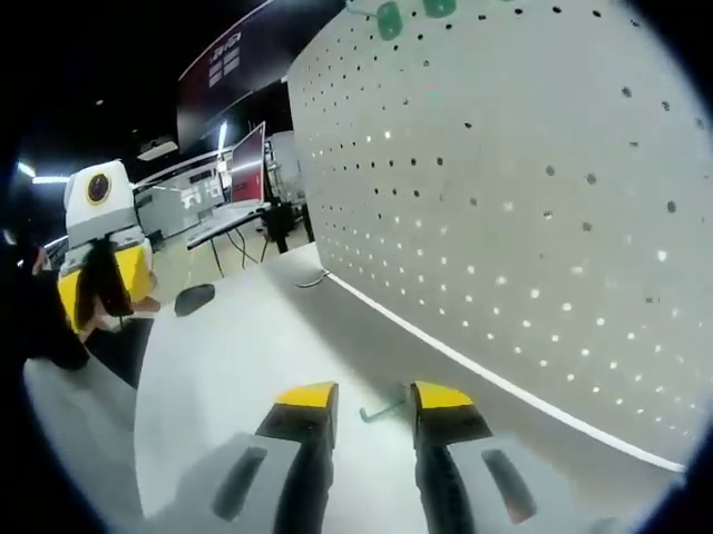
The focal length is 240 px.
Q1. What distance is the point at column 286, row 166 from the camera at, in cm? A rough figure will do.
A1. About 411 cm

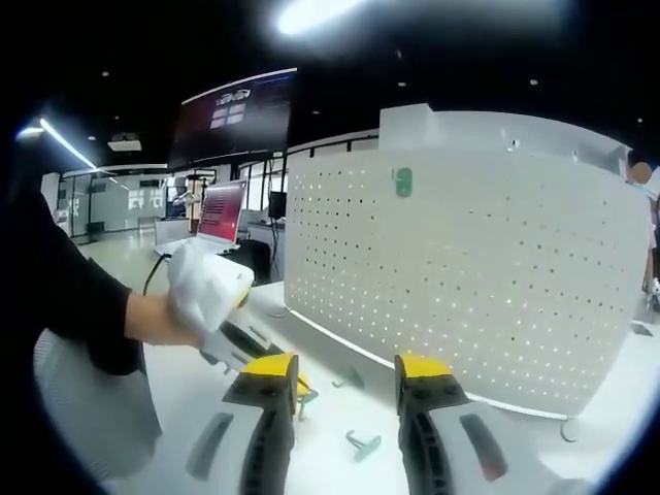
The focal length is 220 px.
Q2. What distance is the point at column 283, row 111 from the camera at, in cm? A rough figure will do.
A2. About 57 cm

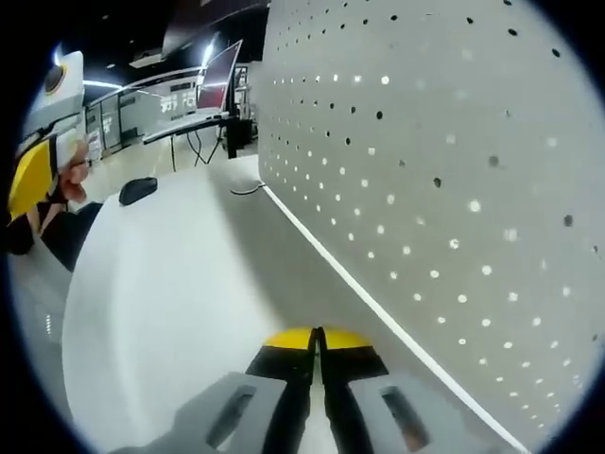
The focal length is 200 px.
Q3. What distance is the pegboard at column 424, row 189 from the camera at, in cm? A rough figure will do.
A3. About 10 cm

